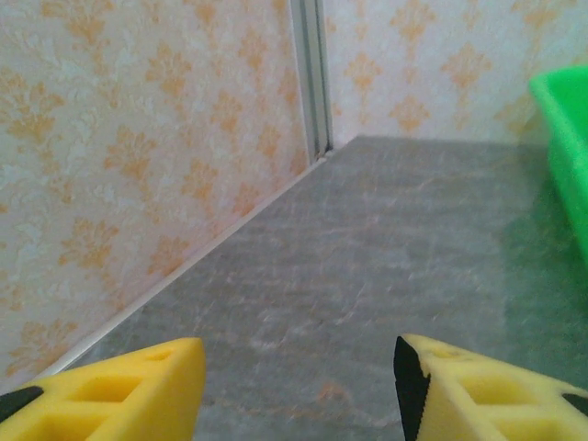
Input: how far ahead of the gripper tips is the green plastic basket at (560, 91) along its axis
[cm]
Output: 33.7 centimetres.
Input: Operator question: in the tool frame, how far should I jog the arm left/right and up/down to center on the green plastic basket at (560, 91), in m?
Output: 0.281 metres to the right, then 0.031 metres up.
